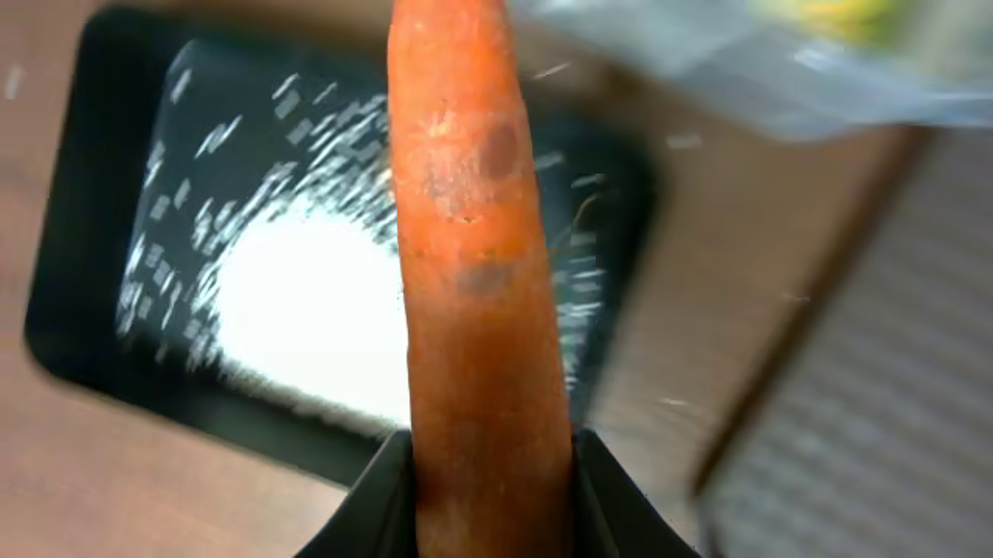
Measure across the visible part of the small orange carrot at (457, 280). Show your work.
Actual size ≈ 2.5 cm
Edge pixels: (402, 284), (548, 274)
Size in the image = sqrt((548 - 402)^2 + (284 - 274)^2) = 146 px
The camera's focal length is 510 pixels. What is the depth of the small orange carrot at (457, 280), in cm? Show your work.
Distance from the camera = focal length * actual size / size in the image = 510 * 2.5 / 146 = 8.7 cm
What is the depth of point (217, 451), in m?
0.285
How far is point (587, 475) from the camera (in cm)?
7.8
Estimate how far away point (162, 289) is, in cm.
28.1
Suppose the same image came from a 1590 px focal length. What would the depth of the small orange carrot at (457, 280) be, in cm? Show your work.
Distance from the camera = focal length * actual size / size in the image = 1590 * 2.5 / 146 = 27.2 cm
